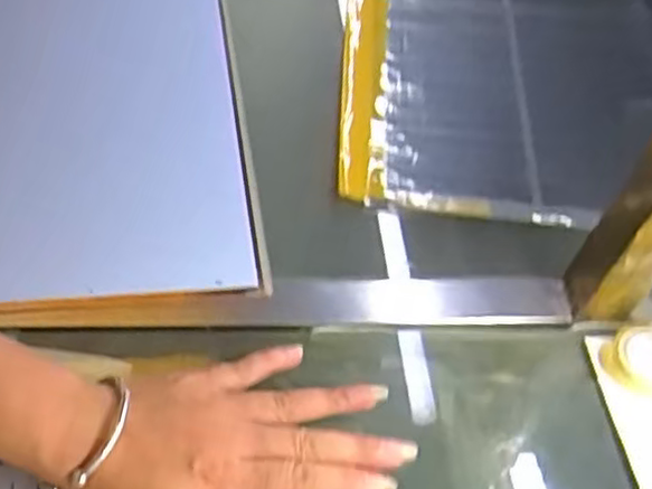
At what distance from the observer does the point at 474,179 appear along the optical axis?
532 mm

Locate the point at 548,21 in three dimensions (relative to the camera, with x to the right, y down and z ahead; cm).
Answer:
(16.7, -17.2, 64.8)

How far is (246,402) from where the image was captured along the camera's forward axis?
1.263 feet

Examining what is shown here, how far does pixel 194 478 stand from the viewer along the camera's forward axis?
341 mm

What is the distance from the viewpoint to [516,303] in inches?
18.10

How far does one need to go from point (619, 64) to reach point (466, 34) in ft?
0.359

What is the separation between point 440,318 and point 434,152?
13.8cm

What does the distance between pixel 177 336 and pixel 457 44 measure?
338 mm

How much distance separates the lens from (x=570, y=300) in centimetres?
47.6

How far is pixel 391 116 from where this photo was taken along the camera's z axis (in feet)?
1.849

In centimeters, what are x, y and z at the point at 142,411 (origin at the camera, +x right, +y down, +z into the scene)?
(-9.2, 8.4, 36.0)

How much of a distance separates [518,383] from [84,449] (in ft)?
0.799

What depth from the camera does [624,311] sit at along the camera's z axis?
0.458 meters

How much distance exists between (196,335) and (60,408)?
0.114 m

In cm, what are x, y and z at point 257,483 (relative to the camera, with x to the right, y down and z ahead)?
(-3.4, 11.8, 35.9)

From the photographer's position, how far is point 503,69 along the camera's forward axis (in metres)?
0.594

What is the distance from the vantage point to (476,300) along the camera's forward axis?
460 mm

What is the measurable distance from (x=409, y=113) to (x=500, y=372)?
21.0 cm
